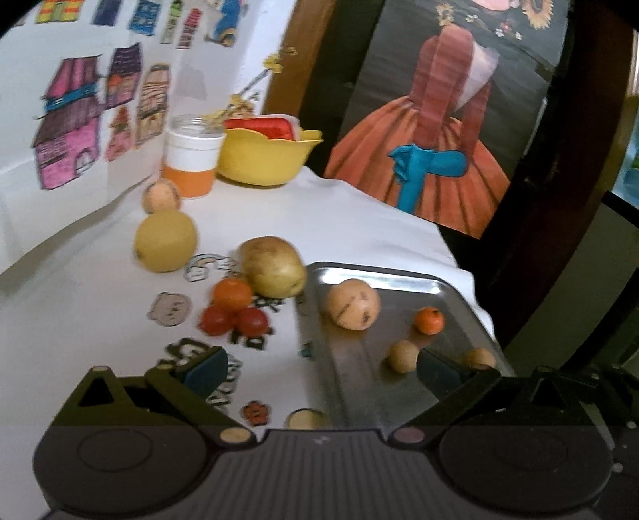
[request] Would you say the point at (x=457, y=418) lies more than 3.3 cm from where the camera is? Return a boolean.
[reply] True
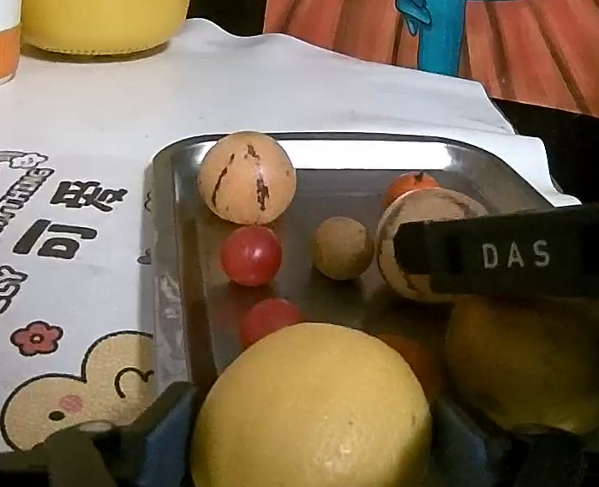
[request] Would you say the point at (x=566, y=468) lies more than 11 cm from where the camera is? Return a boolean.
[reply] False
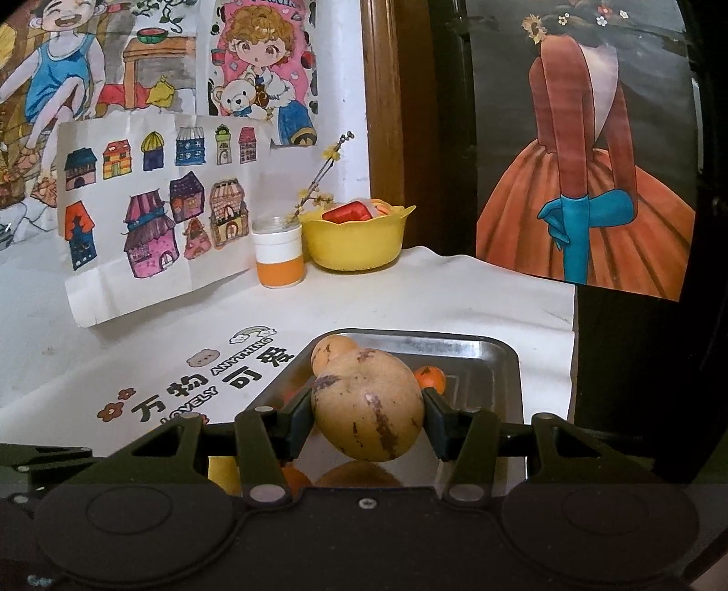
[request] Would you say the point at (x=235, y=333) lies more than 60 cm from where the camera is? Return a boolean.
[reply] False
